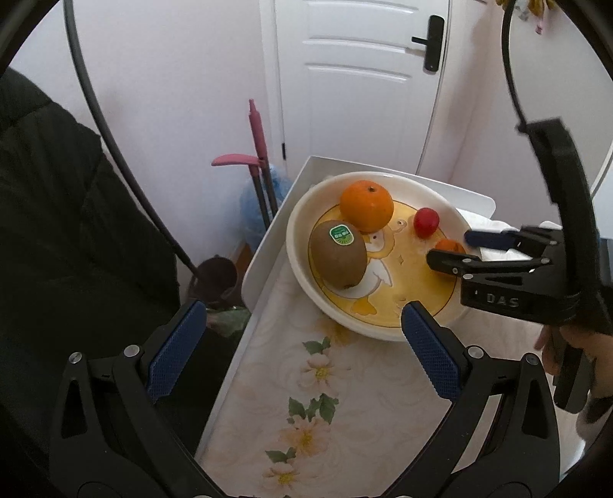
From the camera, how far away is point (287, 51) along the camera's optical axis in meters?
0.837

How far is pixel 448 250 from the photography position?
19.4cm

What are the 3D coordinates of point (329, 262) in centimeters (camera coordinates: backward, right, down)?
(-18.7, 1.9, 2.3)

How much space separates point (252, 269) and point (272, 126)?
115.1 cm

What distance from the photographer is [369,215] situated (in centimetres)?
21.9

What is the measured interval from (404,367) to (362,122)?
110.6 cm

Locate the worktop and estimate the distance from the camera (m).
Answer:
[345,383], 0.154 m

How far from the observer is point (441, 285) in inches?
7.90

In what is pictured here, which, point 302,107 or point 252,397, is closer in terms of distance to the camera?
point 252,397

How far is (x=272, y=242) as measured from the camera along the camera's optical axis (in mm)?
212

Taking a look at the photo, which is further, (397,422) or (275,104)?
(275,104)

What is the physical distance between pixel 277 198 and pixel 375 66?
2.366 ft

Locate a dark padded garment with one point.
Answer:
[57,230]

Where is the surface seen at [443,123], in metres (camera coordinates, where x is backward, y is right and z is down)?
(-0.882, 0.650, -0.521)

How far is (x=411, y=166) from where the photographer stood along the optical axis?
3.686 ft

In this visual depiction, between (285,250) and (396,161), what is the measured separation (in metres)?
1.110

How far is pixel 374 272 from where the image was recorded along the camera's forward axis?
0.700ft

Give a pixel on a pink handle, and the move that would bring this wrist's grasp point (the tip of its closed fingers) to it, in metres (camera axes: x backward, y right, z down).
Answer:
(256,130), offset (-0.245, -0.084, -0.214)

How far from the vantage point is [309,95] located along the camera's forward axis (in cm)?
99.2

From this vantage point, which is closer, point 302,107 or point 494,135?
point 494,135
